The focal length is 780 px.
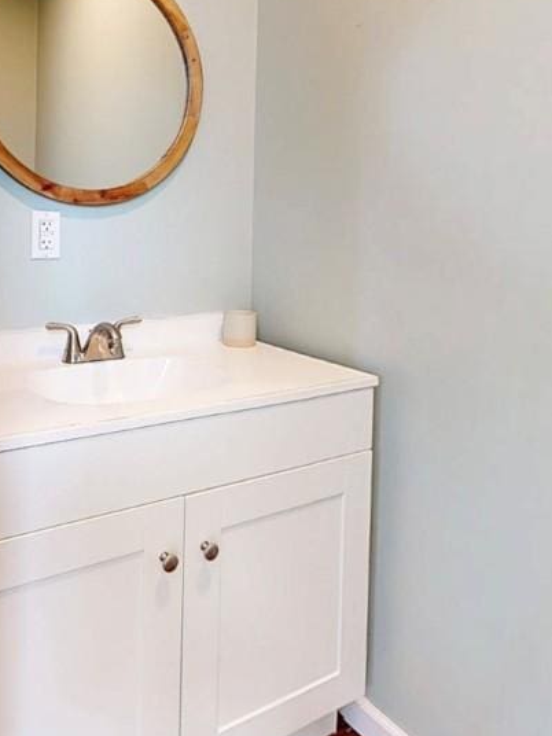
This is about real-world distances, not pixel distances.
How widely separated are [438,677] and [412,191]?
1025mm

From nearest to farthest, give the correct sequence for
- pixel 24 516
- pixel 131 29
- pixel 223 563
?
pixel 24 516
pixel 223 563
pixel 131 29

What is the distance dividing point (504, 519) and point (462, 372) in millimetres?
296

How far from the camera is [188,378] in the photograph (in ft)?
5.86

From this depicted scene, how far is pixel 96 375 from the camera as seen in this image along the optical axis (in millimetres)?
1768

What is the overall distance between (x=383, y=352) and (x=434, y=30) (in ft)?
2.15

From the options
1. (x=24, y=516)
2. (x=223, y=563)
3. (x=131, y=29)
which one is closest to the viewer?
(x=24, y=516)

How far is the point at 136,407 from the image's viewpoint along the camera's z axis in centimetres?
140

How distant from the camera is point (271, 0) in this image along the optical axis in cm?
203

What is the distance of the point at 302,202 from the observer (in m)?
1.96

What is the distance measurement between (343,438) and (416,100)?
28.1 inches

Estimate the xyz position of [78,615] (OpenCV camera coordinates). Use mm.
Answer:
(-339, 427, 1332)

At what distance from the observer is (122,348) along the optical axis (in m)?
1.86

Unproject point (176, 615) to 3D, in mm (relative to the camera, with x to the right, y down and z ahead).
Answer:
(-186, 464, 1448)

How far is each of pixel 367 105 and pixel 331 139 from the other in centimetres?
13

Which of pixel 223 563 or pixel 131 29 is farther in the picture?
pixel 131 29

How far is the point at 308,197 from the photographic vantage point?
1938 millimetres

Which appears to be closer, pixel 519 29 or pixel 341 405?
pixel 519 29

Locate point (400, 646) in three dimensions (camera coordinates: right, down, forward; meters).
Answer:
(0.28, 0.62, 1.74)

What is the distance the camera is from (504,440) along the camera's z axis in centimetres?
147

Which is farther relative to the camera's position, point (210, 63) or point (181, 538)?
point (210, 63)

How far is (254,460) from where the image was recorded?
153cm

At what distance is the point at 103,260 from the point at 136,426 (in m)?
0.65
